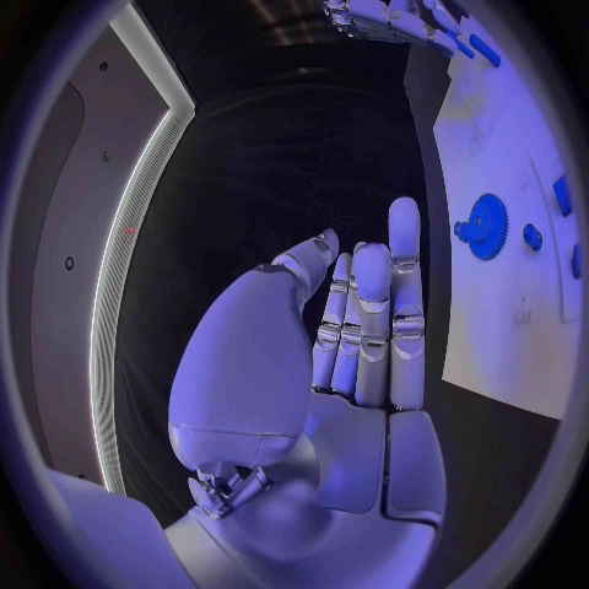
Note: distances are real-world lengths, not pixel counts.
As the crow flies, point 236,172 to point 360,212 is 61.1 centimeters.
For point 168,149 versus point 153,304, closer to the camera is point 153,304.
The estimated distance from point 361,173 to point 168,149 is 150.7 centimeters.
